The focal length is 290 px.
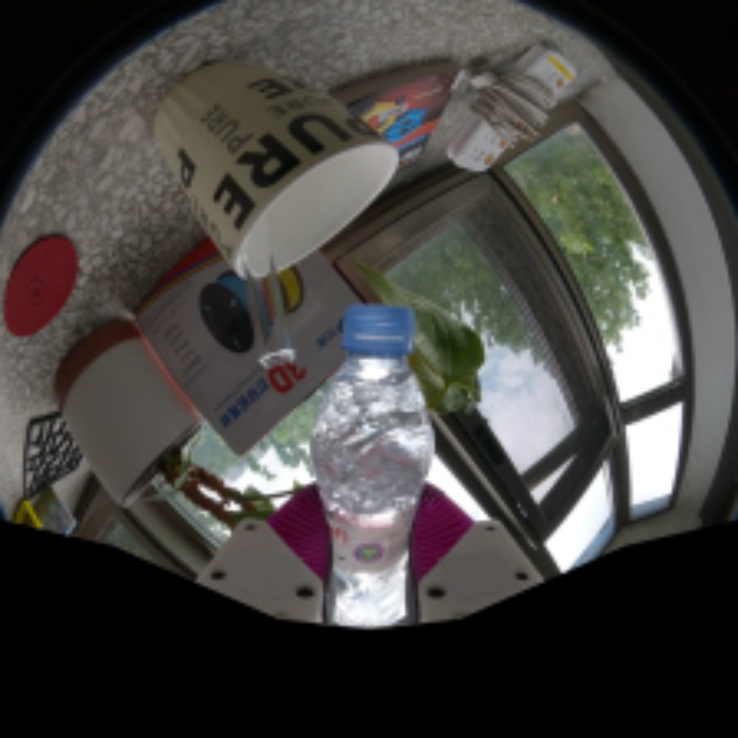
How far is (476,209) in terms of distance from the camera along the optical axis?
672 millimetres

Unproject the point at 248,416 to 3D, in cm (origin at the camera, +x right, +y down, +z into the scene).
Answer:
(-12.2, 4.9, 27.0)

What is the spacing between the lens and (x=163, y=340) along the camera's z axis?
0.24 m

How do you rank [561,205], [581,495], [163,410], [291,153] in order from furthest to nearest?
1. [581,495]
2. [561,205]
3. [163,410]
4. [291,153]

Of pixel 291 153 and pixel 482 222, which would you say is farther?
pixel 482 222

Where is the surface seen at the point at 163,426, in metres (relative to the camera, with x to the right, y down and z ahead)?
(-0.193, 0.055, 0.214)

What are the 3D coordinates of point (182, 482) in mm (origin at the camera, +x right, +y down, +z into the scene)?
(-205, 126, 248)

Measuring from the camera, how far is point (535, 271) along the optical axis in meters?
0.71

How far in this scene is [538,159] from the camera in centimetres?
58.5

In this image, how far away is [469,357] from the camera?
0.27 metres

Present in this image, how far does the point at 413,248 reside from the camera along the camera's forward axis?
645 millimetres

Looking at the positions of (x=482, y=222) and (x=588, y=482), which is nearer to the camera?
(x=482, y=222)

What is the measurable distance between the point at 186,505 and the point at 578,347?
4.112 ft

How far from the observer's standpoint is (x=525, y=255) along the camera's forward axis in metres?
0.70

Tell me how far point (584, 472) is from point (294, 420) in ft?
3.26

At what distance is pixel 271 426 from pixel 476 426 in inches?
18.29

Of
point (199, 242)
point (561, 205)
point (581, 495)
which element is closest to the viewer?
point (199, 242)

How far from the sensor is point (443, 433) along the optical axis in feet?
2.19

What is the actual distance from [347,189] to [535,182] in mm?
905

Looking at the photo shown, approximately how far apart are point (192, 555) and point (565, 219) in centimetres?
147.4

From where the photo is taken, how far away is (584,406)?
828mm

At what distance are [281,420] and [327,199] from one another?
0.22m

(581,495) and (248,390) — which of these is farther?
(581,495)
